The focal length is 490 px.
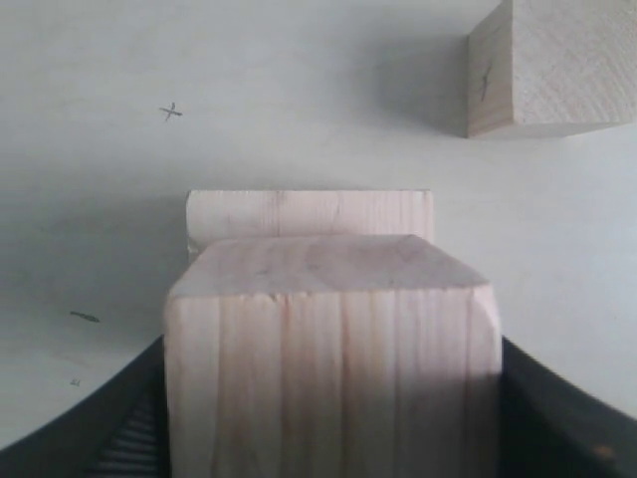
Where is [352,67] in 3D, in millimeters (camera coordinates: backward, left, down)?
(-233, -17, -72)

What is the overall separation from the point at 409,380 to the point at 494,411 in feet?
0.050

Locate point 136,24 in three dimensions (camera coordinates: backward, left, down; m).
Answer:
(-0.230, 0.084, -0.091)

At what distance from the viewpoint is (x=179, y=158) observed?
9.17 inches

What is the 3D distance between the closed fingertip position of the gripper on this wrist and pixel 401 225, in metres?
0.056

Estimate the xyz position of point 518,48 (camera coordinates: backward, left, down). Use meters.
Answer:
(-0.184, -0.075, -0.064)

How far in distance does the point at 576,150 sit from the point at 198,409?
0.726ft

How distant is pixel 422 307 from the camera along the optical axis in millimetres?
84

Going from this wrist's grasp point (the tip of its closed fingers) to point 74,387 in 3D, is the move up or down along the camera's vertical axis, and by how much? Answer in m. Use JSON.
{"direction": "down", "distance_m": 0.046}

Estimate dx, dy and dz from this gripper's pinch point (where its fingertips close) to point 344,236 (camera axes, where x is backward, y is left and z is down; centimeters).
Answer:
(-3.0, -0.7, -2.9)

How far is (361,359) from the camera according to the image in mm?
83

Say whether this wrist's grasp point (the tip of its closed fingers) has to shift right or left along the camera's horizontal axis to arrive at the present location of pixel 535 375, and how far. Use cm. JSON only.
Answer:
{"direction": "right", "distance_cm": 3.6}

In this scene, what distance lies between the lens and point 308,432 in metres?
0.083

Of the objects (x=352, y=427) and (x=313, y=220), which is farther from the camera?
(x=313, y=220)

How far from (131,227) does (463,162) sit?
161 mm

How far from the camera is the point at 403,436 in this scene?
2.75 inches

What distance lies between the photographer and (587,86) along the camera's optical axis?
0.607 ft

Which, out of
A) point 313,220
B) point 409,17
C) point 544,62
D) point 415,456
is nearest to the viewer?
point 415,456

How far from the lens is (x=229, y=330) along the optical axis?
82 mm

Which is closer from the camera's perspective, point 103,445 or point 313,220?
point 103,445

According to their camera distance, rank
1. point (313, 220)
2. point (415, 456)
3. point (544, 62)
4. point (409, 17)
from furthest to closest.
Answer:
point (409, 17) → point (544, 62) → point (313, 220) → point (415, 456)

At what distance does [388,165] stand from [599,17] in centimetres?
10.0

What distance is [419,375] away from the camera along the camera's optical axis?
0.277ft

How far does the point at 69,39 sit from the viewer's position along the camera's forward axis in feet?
0.753

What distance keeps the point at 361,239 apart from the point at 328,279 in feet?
0.167

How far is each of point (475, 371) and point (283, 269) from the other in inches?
1.67

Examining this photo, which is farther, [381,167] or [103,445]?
[381,167]
